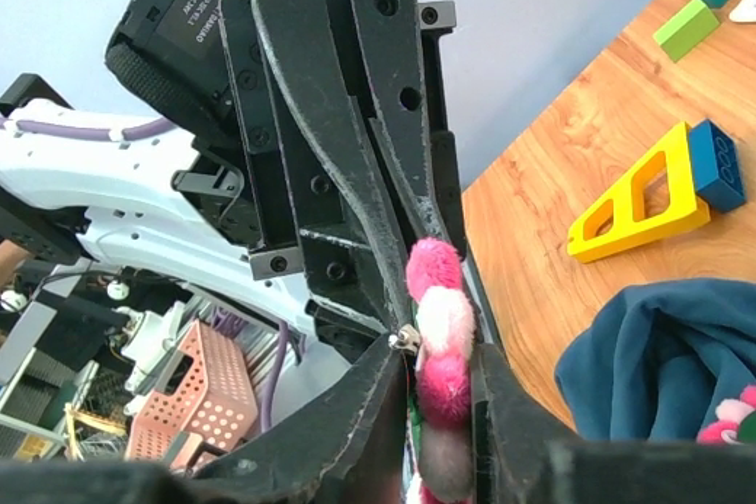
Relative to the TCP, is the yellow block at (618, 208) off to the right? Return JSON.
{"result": true}

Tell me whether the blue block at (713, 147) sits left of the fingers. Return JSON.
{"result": false}

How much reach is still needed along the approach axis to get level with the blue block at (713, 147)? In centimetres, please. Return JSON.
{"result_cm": 26.5}

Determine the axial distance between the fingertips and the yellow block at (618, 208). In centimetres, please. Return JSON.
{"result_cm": 27.1}

